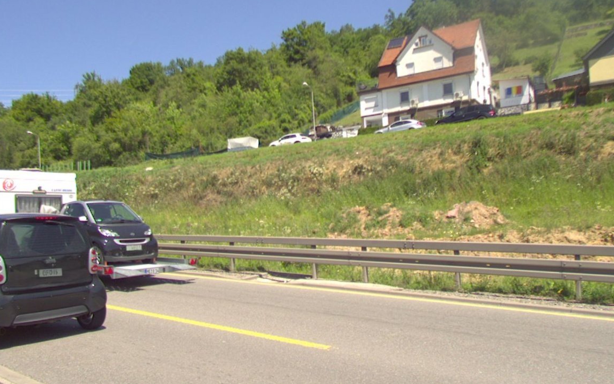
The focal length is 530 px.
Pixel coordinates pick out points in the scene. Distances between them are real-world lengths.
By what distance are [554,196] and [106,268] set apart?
22.5 metres

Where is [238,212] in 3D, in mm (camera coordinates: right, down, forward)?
(-4521, 1287, 34501)

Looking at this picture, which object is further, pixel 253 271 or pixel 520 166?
pixel 520 166

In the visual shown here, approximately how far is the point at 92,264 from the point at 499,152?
2814cm

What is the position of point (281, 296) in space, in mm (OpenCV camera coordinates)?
(-472, 1877, 9683)

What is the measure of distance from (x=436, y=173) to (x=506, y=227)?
440 inches

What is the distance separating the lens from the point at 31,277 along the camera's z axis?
4.95 m

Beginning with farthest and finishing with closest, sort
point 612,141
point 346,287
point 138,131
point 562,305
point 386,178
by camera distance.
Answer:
point 138,131
point 386,178
point 612,141
point 346,287
point 562,305

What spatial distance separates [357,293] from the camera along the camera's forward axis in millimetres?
10071

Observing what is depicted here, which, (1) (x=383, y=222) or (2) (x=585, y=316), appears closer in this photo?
(2) (x=585, y=316)

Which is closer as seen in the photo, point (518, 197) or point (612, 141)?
point (518, 197)

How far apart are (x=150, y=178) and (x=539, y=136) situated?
1192 inches

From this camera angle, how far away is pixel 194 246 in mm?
13854

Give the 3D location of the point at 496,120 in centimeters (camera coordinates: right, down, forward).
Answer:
(1237, -454, 3593)

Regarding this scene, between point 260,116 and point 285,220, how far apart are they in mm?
45857

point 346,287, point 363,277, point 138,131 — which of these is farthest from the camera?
point 138,131

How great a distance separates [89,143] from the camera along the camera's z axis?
7150 cm

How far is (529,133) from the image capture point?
3159 cm

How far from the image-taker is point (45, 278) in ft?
16.6

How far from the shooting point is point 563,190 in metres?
24.0

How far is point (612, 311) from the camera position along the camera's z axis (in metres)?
7.69

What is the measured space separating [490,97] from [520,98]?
6.54 metres

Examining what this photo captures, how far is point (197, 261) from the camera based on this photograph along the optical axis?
11566 mm
